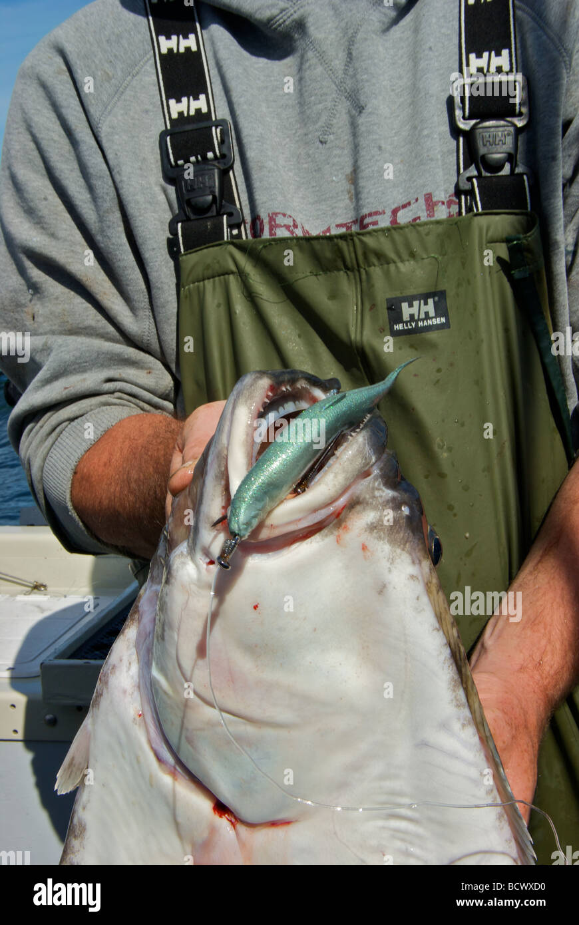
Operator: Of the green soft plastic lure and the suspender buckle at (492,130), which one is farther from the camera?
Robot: The suspender buckle.
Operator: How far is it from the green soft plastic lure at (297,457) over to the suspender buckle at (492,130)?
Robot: 44.9 centimeters.
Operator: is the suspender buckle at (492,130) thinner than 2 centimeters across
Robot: No.
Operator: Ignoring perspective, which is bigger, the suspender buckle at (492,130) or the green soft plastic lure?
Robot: The green soft plastic lure.
